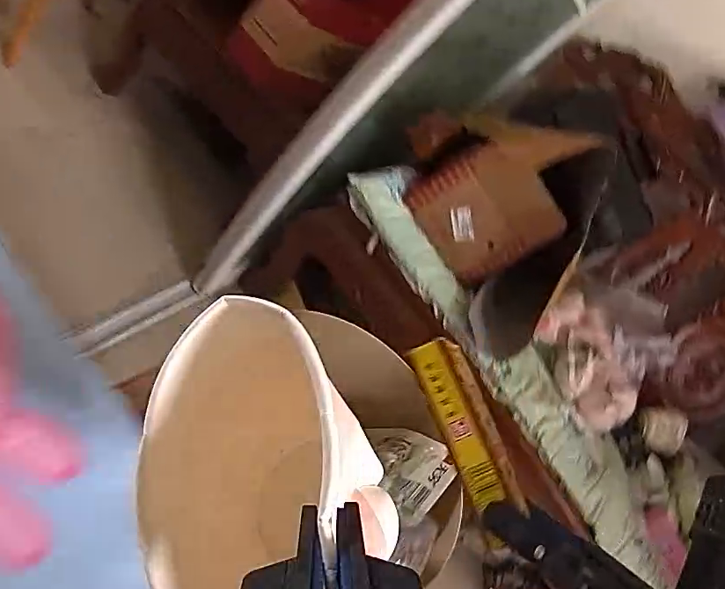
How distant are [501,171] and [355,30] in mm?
440

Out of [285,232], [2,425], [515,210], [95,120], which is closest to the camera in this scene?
[2,425]

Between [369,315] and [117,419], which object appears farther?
[369,315]

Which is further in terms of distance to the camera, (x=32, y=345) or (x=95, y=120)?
(x=95, y=120)

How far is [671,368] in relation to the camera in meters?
1.363

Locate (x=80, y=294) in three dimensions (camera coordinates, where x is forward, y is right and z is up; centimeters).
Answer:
(101.7, -57.9, 1.9)

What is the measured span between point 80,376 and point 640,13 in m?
1.623

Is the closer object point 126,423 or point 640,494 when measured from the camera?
point 126,423

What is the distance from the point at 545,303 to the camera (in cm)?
98.7

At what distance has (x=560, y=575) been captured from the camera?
223 millimetres

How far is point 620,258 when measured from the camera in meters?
1.381

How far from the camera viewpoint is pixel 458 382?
31.1 cm

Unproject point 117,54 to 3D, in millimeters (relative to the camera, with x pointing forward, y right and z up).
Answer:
(1346, -676, 723)

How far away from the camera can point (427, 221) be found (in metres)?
1.076

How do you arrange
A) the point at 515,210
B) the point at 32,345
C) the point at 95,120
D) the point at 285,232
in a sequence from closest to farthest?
the point at 32,345, the point at 515,210, the point at 285,232, the point at 95,120

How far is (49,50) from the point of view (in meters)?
1.368

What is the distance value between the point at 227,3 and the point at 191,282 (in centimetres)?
82.5

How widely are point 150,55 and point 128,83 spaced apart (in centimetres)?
18.6

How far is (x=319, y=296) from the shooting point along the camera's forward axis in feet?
3.897

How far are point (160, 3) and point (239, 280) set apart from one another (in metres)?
0.793

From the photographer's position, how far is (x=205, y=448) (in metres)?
0.157

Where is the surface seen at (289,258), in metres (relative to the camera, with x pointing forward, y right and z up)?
(1.153, -0.155, 0.078)

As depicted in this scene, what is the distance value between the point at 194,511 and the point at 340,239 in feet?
3.046
